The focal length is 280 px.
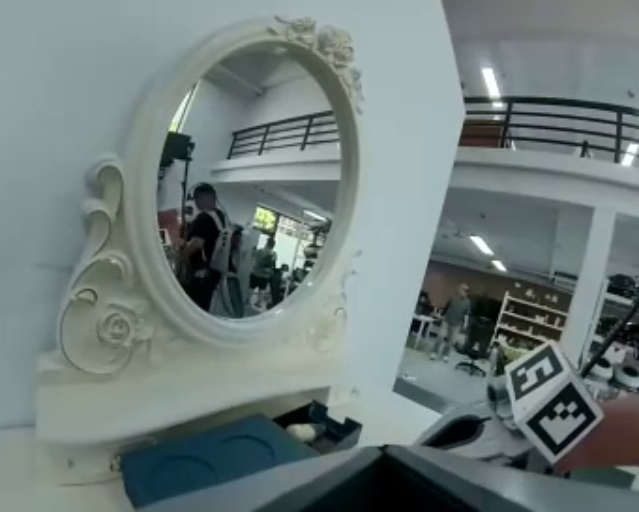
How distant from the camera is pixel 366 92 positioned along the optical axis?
0.713 metres

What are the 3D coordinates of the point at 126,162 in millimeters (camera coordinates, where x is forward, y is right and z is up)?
(387, -280, 144)

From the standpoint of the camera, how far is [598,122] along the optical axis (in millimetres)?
2292

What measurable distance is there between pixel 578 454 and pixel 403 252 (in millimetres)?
939

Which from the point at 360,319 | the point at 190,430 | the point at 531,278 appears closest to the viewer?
the point at 190,430

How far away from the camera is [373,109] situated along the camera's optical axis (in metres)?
0.753

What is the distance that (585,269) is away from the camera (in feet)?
6.645

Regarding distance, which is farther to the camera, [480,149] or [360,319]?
[480,149]

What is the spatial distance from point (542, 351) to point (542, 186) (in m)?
3.316

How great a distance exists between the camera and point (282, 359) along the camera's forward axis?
0.667 metres

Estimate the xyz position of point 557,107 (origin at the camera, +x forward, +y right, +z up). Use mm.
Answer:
(2674, 2781, 2018)

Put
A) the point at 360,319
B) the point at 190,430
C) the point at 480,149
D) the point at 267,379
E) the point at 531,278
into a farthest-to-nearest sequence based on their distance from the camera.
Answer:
the point at 531,278 > the point at 480,149 > the point at 360,319 > the point at 267,379 > the point at 190,430

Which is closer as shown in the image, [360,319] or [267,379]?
[267,379]

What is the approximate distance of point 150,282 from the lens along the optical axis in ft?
1.453

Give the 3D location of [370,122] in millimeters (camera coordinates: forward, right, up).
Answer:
(755, 127, 367)

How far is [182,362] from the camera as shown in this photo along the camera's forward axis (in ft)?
1.616

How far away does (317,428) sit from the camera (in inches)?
20.05

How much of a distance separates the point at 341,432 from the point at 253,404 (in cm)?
19.0

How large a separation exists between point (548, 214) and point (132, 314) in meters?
4.012

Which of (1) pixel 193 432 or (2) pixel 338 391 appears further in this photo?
(2) pixel 338 391

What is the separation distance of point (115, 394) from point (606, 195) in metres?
3.610

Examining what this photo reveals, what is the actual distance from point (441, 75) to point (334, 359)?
117.1 centimetres

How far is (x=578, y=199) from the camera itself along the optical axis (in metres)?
2.221
